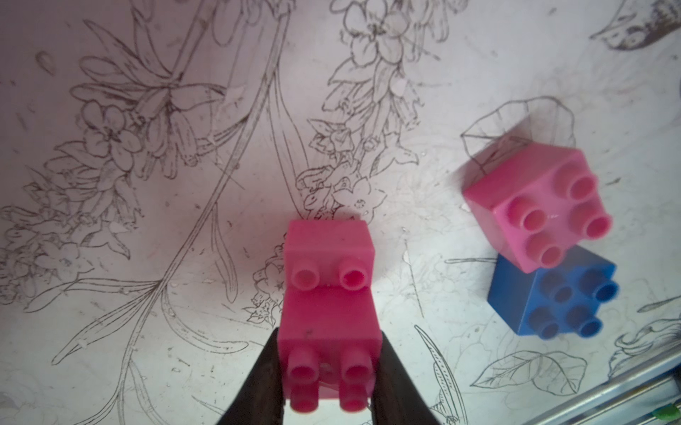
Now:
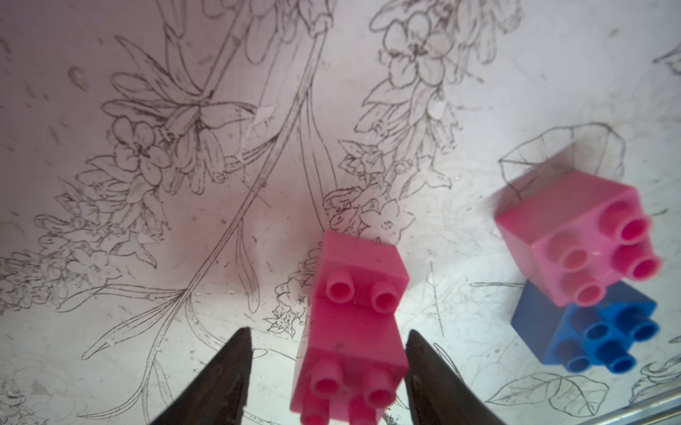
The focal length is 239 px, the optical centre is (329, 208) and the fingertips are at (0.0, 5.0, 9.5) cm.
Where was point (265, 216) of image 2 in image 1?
[239, 199]
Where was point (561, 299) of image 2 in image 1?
[527, 264]
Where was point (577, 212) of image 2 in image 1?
[533, 177]
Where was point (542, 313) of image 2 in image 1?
[513, 284]
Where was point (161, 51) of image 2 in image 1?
[129, 35]
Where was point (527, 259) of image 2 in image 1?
[494, 229]
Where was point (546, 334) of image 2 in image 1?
[519, 304]
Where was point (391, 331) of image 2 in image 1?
[367, 308]
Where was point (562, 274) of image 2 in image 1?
[525, 238]
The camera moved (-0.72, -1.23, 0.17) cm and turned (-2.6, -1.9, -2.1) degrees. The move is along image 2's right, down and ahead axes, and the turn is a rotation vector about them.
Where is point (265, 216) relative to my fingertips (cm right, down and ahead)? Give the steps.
Same point in image 1: (239, 199)
Lens distortion: small
Corrected for the turn = (239, 199) rotated by (2.6, 1.9, 2.1) degrees = (248, 185)
Disparity in y = 185 - 216 = -31 px
Pixels from centre = 185 - 208 = -23 px
Depth = (focal length · move down - pixels from centre · move ahead) / disparity = (239 · (-1.23) - (-23) · 0.17) / (-31) = (-293.97 - (-3.91)) / (-31) = -290.06 / (-31) = 9.4 cm
Right of the camera = (x - centre x) · depth / focal length = (265 - 329) · 9.4 / 239 = -2.5 cm
Down from the camera = (y - centre y) · depth / focal length = (216 - 208) · 9.4 / 239 = 0.3 cm
From the fingertips = (right, down, depth) - fingertips = (-2.5, 0.3, 9.4) - (0.0, 5.0, 9.5) = (-2.5, -4.7, -0.1) cm
Is that point where the fingertips would close? no
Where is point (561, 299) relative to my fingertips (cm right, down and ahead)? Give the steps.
Same point in image 1: (527, 264)
Lens distortion: small
Corrected for the turn = (527, 264) rotated by (2.6, 1.9, 2.1) degrees = (537, 262)
Disparity in y = 262 - 299 = -37 px
Pixels from centre = 262 - 208 = 54 px
Depth = (focal length · move down - pixels from centre · move ahead) / disparity = (239 · (-1.23) - 54 · 0.17) / (-37) = (-293.97 - 9.18) / (-37) = -303.15 / (-37) = 8.2 cm
Right of the camera ≈ 8.0 cm
Down from the camera ≈ 2.9 cm
From the fingertips = (right, down, depth) - fingertips = (8.0, 2.9, 8.2) - (0.0, 5.0, 9.5) = (8.0, -2.1, -1.3) cm
Is that point where the fingertips would close? no
